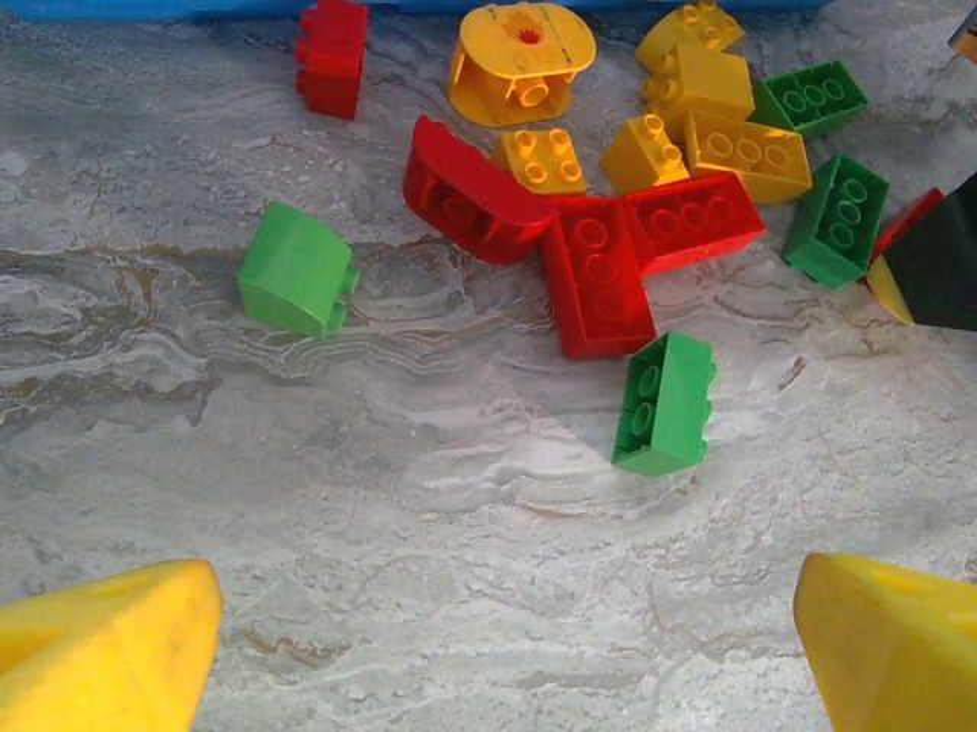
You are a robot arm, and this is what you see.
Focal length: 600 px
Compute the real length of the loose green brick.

around 5.4 centimeters

